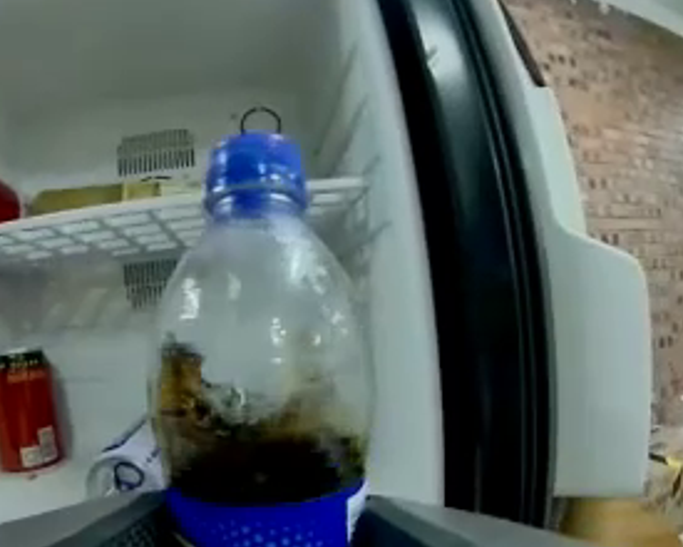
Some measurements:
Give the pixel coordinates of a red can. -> [18, 411]
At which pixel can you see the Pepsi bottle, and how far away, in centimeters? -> [262, 510], 7 cm
